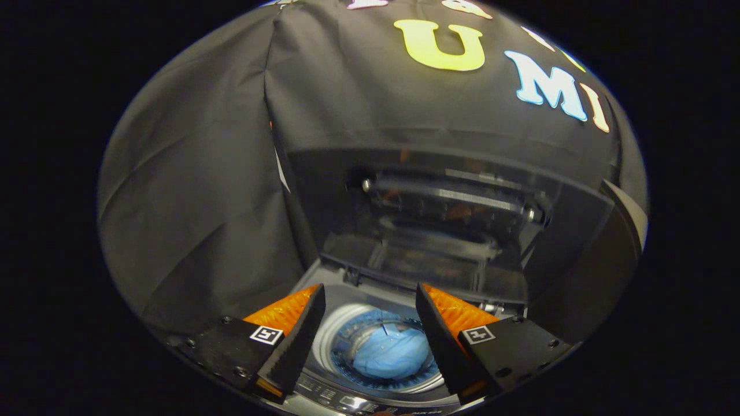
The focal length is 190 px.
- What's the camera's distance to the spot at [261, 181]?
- The camera is separated from the spot at [261, 181] by 533 millimeters.
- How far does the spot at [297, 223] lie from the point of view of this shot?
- The distance from the camera to the spot at [297, 223] is 674 millimeters.
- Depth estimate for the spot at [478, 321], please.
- From the lens, the spot at [478, 321] is about 76 millimeters away.
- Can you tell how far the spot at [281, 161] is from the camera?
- In camera coordinates, the spot at [281, 161] has a depth of 593 millimeters.
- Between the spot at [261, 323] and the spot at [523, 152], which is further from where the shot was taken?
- For the spot at [523, 152] versus the spot at [261, 323], the deeper object is the spot at [523, 152].
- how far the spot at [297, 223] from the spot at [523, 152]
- As the crow flies, the spot at [297, 223] to the spot at [523, 152] is 925 millimeters.
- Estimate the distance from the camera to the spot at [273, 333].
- Along the camera's viewing axis, the spot at [273, 333] is 60 millimeters out.
